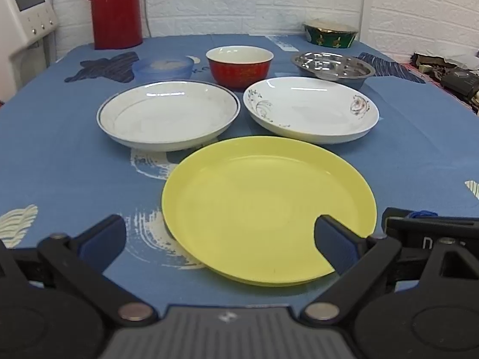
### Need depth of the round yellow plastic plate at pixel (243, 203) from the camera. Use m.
0.279 m.

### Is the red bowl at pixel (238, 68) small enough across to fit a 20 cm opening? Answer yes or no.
Yes.

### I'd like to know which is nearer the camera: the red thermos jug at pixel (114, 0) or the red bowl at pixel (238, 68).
The red bowl.

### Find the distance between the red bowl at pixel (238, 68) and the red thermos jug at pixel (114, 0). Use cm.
46.8 cm.

